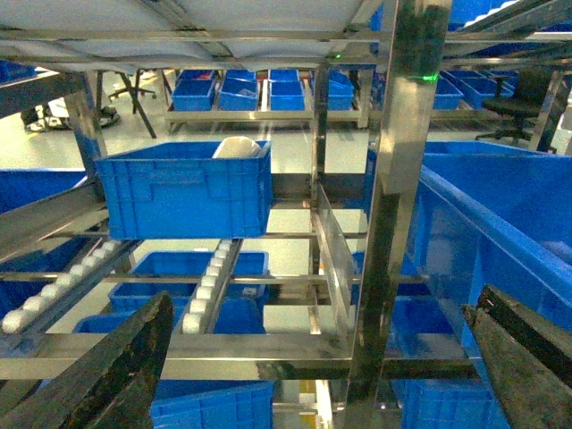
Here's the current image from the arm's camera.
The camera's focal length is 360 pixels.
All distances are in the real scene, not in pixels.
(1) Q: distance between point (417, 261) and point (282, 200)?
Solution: Around 24.1 inches
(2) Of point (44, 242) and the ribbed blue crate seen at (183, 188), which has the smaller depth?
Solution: The ribbed blue crate seen at (183, 188)
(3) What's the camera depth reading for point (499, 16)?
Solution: Around 19.2 inches
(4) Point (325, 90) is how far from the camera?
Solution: Around 38.6 inches
